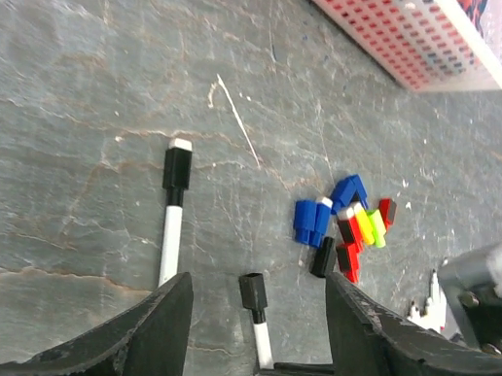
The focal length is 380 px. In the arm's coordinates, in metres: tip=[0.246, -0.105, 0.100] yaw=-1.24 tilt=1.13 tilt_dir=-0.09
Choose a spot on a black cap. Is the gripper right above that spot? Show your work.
Black cap: pixel (323, 262)
Where the gripper would land: (154, 278)
Error right in the picture: about 0.135 m
Error up in the picture: about 0.010 m
Picture right, in the arm's axes = (cos(yaw), sin(yaw)) = (cos(-1.24), sin(-1.24)) = (0.325, -0.946)
Picture up, in the arm's axes = (-sin(yaw), cos(yaw)) = (0.946, 0.325)
Move = error right * picture right + error up * picture up = 0.135 * (0.325, -0.946) + 0.010 * (0.946, 0.325) = (0.053, -0.124) m
New position = tip + move = (0.246, -0.105) + (0.053, -0.124) = (0.299, -0.229) m
Distance to move = sqrt(0.053^2 + (-0.124)^2) = 0.135 m
Lined up (within 0.02 m)? 0.135 >= 0.02, so no
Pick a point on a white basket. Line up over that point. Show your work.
White basket: pixel (425, 41)
Where the gripper would land: (154, 278)
Error right in the picture: about 0.197 m
Error up in the picture: about 0.189 m
Picture right, in the arm's axes = (cos(yaw), sin(yaw)) = (cos(-1.24), sin(-1.24)) = (0.325, -0.946)
Picture up, in the arm's axes = (-sin(yaw), cos(yaw)) = (0.946, 0.325)
Move = error right * picture right + error up * picture up = 0.197 * (0.325, -0.946) + 0.189 * (0.946, 0.325) = (0.243, -0.125) m
New position = tip + move = (0.246, -0.105) + (0.243, -0.125) = (0.489, -0.230) m
Distance to move = sqrt(0.243^2 + (-0.125)^2) = 0.273 m
Lined up before the move (within 0.02 m)? 0.273 >= 0.02, so no
